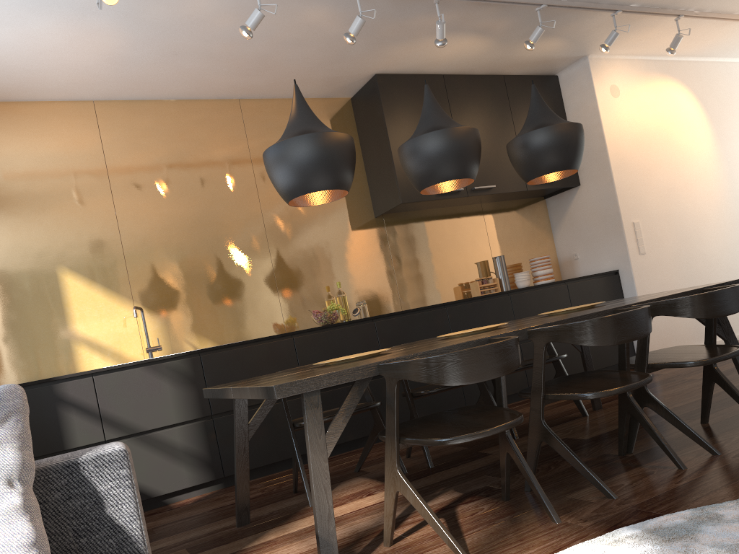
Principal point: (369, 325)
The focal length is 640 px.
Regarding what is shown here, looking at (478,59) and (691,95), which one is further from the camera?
(691,95)

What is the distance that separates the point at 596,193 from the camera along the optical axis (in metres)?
5.80

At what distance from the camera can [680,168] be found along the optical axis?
19.8 feet

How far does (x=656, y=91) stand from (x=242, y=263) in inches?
165

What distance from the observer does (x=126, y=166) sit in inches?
181

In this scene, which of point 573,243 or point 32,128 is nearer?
point 32,128

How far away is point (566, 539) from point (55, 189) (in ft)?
13.0

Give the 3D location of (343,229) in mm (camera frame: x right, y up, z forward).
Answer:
(-214, 801, 5327)

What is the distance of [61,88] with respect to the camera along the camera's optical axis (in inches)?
168

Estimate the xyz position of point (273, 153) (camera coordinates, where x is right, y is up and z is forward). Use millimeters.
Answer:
(-406, 723, 2687)

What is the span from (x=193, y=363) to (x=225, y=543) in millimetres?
1456

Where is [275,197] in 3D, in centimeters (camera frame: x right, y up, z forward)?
(-75, 102, 508)

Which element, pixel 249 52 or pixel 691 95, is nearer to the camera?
pixel 249 52

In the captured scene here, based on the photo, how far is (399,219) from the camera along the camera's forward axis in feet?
18.3

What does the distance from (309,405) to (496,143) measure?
4.05 m

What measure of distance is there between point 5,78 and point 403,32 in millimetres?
2608

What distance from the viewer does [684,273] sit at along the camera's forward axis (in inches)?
232

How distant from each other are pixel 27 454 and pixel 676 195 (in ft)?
19.9

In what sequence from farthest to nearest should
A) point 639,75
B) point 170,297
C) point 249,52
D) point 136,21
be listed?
point 639,75 → point 170,297 → point 249,52 → point 136,21

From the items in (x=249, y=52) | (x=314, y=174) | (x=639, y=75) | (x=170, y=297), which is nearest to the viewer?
(x=314, y=174)

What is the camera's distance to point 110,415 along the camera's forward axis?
12.3 feet

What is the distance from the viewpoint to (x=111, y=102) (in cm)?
459

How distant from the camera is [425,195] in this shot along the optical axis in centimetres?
515
